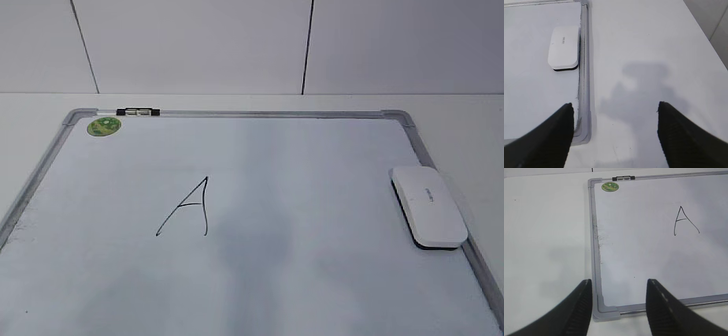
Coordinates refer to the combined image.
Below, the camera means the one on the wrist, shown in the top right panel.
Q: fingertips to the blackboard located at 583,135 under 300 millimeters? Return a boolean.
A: true
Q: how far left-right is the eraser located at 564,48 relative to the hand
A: left: 106 millimeters
